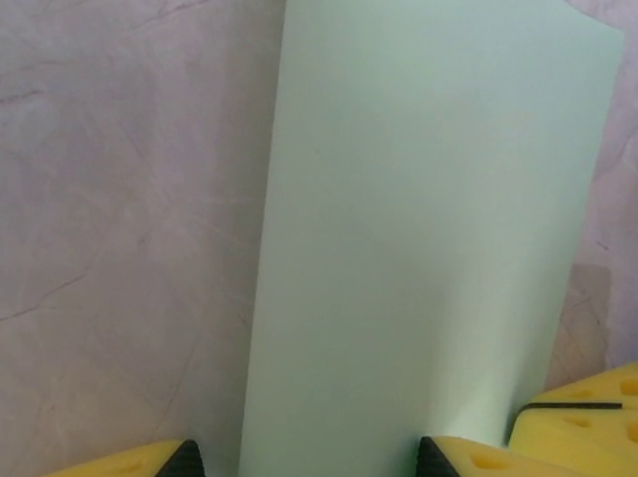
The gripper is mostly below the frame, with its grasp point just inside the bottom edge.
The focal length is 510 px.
To face the green paper sheet at <445, 87> head-on, the hand should translate 1.0 in right and 2.4 in up.
Along where the gripper points, the separation between its tips and the green paper sheet at <445, 87> is 1.3 in.
